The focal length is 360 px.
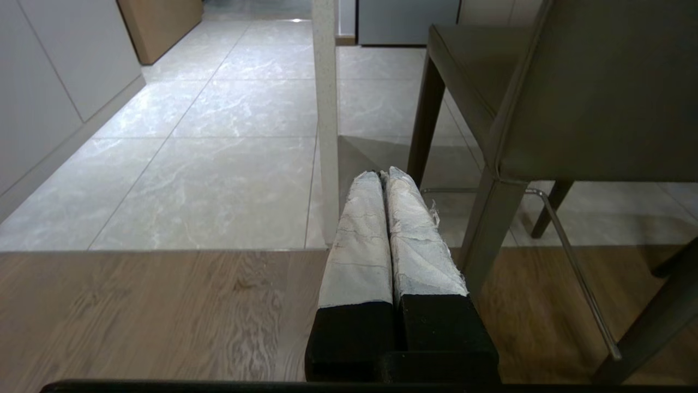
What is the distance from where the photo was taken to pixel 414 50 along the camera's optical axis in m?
2.150

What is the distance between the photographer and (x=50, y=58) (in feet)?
3.844

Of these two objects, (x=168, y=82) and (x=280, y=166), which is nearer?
(x=280, y=166)

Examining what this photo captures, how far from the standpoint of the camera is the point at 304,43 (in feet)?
7.308

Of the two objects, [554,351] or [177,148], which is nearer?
[554,351]

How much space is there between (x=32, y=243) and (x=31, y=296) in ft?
0.640

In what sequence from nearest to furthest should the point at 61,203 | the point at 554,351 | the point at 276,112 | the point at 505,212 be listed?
the point at 505,212 < the point at 554,351 < the point at 61,203 < the point at 276,112

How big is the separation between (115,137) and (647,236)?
5.968 ft

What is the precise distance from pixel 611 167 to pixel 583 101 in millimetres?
93

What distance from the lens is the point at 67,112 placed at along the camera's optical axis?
4.080 ft

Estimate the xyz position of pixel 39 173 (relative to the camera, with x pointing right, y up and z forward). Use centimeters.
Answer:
(-100.0, 9.4, 114.0)

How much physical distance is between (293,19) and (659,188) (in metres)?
2.443

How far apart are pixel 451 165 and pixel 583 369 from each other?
722mm

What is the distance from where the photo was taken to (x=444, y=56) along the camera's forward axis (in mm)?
564

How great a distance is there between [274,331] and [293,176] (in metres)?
0.564

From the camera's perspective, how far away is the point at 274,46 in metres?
2.185

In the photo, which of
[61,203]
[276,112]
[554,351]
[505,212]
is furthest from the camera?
[276,112]

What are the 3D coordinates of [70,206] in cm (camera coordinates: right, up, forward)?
(-84.5, -1.2, 107.0)

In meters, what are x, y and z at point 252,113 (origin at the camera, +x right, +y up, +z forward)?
(-0.420, 0.387, 1.545)

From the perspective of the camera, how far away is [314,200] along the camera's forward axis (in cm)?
112.0

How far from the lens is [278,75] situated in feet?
6.074

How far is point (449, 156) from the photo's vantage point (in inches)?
50.86
